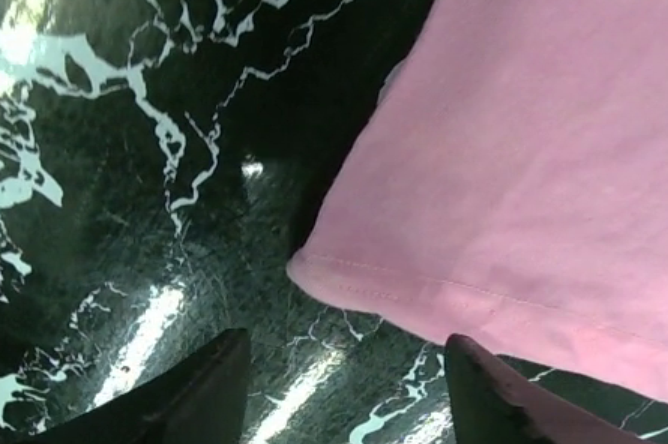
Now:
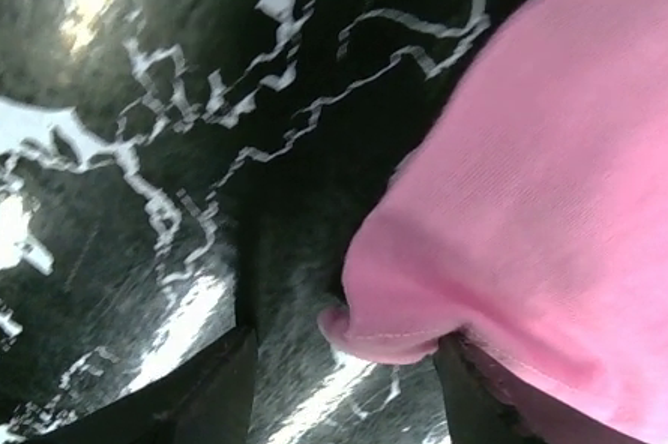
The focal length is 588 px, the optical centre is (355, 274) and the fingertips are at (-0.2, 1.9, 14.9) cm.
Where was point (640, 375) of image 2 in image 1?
[602, 278]
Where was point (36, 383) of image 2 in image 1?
[45, 325]
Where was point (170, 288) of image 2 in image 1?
[176, 215]
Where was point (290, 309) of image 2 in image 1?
[290, 229]
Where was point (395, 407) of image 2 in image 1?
[387, 326]
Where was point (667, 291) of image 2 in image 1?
[622, 193]
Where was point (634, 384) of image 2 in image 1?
[598, 288]
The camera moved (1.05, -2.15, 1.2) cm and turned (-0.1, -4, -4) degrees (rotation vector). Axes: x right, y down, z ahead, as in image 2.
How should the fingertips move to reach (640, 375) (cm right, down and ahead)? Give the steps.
Match in image 1: (602, 278)
Lens distortion: small
Without the rotation = (602, 278) rotated by (0.1, 4, 4) degrees = (651, 296)
Disparity in y = 296 - 375 = -79 px
Pixels from centre = 296 - 274 = 22 px
Depth = (focal length * move down - pixels from centre * move ahead) / disparity = (588 * (-2.15) - 22 * 1.2) / (-79) = (-1264.2 - 26.4) / (-79) = -1290.6 / (-79) = 16.3 cm
Right of the camera = (x - centre x) * depth / focal length = (640 - 355) * 16.3 / 588 = 7.9 cm
Down from the camera = (y - centre y) * depth / focal length = (375 - 274) * 16.3 / 588 = 2.8 cm
From the fingertips = (right, down, depth) - fingertips = (7.9, 2.8, 16.3) - (-0.2, 1.9, 14.9) = (8.1, 0.9, 1.4) cm
Between the fingers? no
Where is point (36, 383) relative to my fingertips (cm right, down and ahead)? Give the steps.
Match in image 1: (45, 325)
Lens distortion: small
Without the rotation = (45, 325) rotated by (0.1, 4, 4) degrees = (93, 303)
Disparity in y = 303 - 383 = -80 px
Pixels from centre = 303 - 274 = 29 px
Depth = (focal length * move down - pixels from centre * move ahead) / disparity = (588 * (-2.15) - 29 * 1.2) / (-80) = (-1264.2 - 34.8) / (-80) = -1299 / (-80) = 16.2 cm
Right of the camera = (x - centre x) * depth / focal length = (36 - 355) * 16.2 / 588 = -8.8 cm
Down from the camera = (y - centre y) * depth / focal length = (383 - 274) * 16.2 / 588 = 3.0 cm
From the fingertips = (right, down, depth) - fingertips = (-8.8, 3.0, 16.2) - (-0.2, 1.9, 14.9) = (-8.6, 1.1, 1.3) cm
Between the fingers? no
